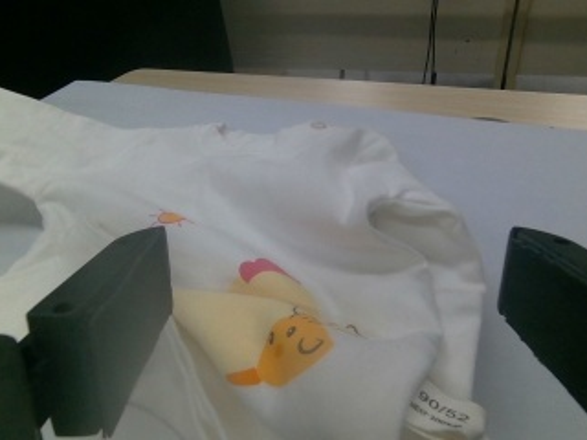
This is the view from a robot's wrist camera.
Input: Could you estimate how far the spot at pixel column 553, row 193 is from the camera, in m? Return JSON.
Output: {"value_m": 0.239}
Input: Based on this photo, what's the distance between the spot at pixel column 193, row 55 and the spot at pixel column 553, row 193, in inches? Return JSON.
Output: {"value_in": 45.0}
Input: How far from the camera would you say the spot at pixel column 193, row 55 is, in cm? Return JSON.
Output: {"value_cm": 117.6}
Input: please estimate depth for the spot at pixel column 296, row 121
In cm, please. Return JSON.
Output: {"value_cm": 36.1}
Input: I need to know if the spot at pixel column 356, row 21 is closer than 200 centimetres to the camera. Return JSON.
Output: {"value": true}
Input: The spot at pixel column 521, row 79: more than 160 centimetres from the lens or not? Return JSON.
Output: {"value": false}
